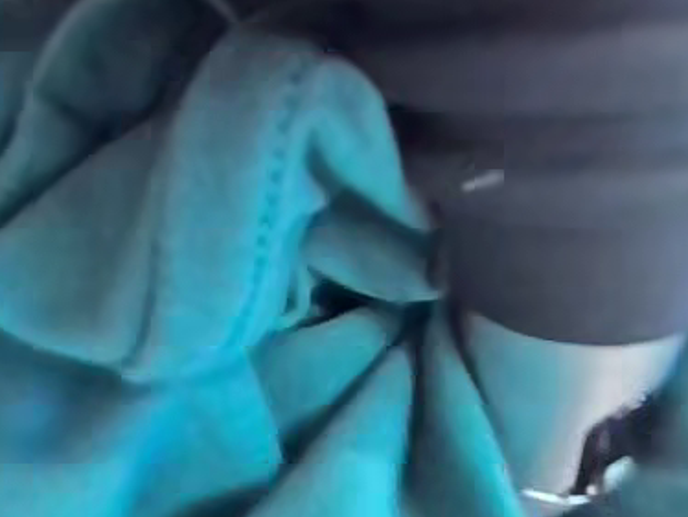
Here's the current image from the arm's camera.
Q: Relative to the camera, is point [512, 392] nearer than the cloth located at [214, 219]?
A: No.
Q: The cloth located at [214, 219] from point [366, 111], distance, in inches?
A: 0.9
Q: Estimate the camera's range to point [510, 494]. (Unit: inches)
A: 3.2
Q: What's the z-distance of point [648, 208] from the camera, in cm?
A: 6.9
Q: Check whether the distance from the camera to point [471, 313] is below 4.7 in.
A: Yes.
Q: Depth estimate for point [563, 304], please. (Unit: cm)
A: 7.7
